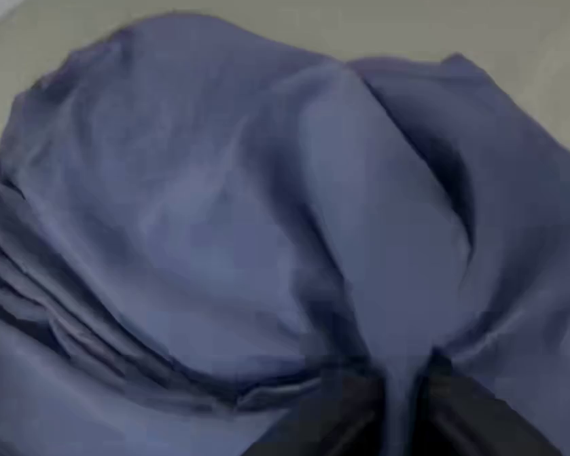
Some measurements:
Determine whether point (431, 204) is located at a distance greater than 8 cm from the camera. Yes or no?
yes
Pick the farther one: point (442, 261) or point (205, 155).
point (205, 155)
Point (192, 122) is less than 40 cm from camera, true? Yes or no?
yes
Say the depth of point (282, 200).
16.5 cm
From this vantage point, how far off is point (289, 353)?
15.3 cm
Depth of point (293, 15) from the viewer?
23.6 cm
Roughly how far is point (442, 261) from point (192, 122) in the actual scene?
15.1 cm
